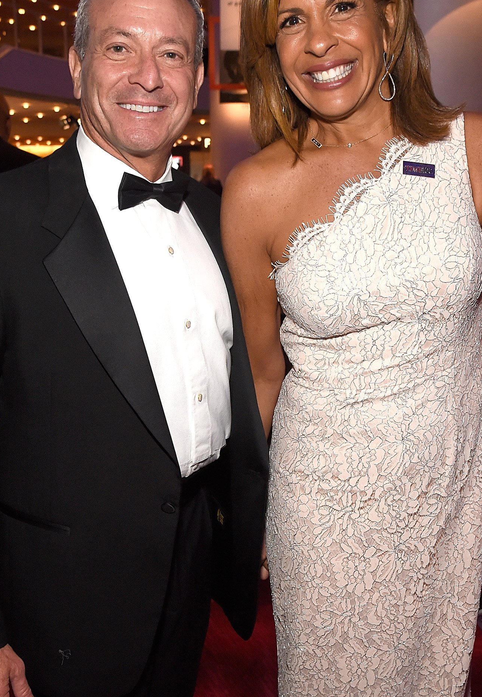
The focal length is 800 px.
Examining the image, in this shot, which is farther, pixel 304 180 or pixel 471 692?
pixel 471 692

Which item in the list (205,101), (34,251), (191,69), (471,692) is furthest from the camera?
(205,101)

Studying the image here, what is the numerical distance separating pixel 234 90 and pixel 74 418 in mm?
11879

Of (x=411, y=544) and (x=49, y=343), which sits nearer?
(x=49, y=343)

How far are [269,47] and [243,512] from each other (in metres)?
1.00

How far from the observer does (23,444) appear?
1.36 meters

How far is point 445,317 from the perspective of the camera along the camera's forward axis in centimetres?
160

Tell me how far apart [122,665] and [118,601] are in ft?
0.43

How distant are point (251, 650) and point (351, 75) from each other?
2155mm

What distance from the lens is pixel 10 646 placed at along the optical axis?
55.2 inches

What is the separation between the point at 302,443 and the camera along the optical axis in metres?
1.66

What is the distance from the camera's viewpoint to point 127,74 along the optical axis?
4.94ft

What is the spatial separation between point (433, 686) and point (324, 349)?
0.76 meters

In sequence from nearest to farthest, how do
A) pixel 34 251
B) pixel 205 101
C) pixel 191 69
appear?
pixel 34 251 < pixel 191 69 < pixel 205 101

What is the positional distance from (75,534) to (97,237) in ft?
1.69

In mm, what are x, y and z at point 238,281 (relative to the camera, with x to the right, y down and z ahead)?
(-5, -140, 1716)

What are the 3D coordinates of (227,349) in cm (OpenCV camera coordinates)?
(-3, 0, 160)

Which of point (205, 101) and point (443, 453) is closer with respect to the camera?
point (443, 453)

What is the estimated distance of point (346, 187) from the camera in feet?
5.47

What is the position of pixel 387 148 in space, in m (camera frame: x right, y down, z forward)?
(0.30, -0.40, 1.69)

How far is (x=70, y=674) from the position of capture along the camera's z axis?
1.41 m

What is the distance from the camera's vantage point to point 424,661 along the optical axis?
168 centimetres

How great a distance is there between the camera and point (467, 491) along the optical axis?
66.6 inches
